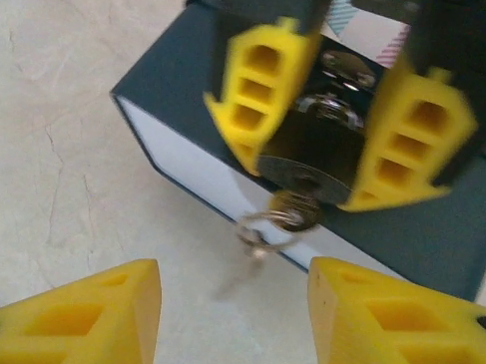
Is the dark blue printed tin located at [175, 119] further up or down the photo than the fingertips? up
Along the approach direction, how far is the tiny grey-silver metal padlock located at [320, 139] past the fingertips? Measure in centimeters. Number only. 4.6
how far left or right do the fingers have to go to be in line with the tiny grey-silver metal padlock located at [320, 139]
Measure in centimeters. 2.9 right
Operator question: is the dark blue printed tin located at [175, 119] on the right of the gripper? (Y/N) N
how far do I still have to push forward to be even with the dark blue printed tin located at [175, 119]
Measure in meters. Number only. 0.081
